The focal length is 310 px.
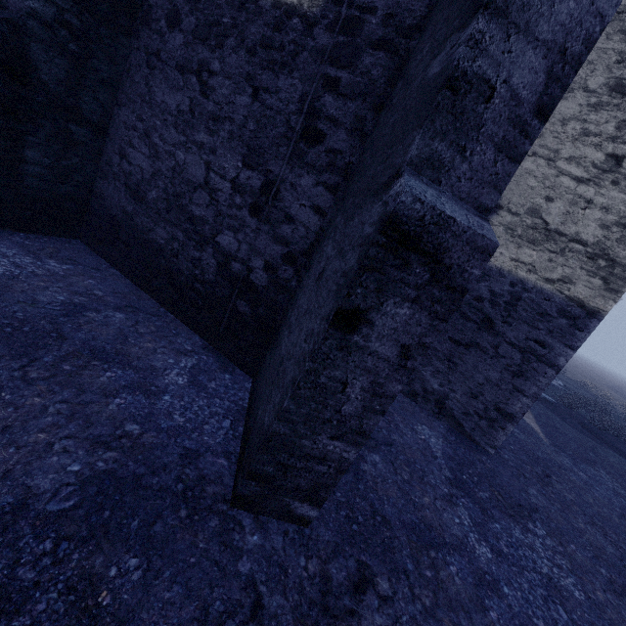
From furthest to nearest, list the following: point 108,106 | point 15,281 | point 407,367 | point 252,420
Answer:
point 108,106, point 15,281, point 252,420, point 407,367

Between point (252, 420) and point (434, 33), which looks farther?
point (252, 420)

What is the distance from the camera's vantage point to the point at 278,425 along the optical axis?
1.94m

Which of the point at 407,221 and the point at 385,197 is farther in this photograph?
the point at 385,197

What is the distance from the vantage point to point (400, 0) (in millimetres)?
2732

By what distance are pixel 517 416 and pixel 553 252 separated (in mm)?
2420

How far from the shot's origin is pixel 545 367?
4.49 m

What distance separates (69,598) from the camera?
1.43m

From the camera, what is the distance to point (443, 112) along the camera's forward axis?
60.2 inches

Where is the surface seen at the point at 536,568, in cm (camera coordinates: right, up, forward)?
(217, -248, 303)

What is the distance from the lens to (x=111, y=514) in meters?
1.80

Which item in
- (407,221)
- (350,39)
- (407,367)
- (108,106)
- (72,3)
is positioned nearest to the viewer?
(407,221)

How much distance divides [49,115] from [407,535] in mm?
6116

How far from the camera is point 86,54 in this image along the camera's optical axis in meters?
3.89

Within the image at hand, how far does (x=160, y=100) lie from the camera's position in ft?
13.1

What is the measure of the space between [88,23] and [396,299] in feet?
16.7

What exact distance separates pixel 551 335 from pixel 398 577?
385 centimetres

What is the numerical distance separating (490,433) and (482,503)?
5.02ft

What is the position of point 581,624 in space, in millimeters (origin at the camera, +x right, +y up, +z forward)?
(2292, -2659, 2672)

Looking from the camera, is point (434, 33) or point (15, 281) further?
point (15, 281)

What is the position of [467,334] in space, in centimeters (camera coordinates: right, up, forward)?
(241, -33, 489)

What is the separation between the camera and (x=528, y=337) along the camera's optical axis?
4.55 meters

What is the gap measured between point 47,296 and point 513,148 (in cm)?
427
